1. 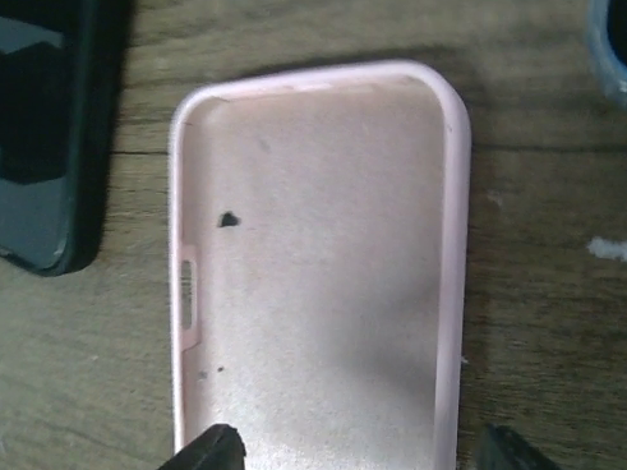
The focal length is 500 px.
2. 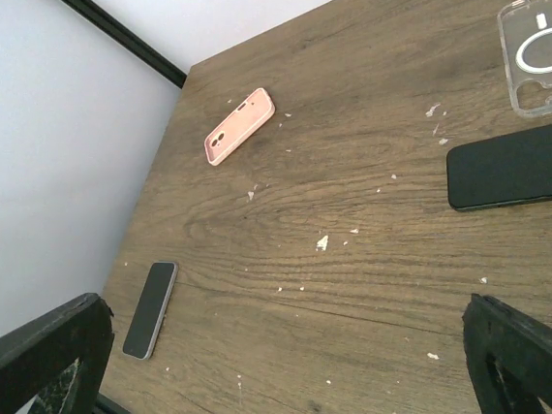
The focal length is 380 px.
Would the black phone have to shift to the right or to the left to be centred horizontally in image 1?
right
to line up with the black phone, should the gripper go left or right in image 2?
right
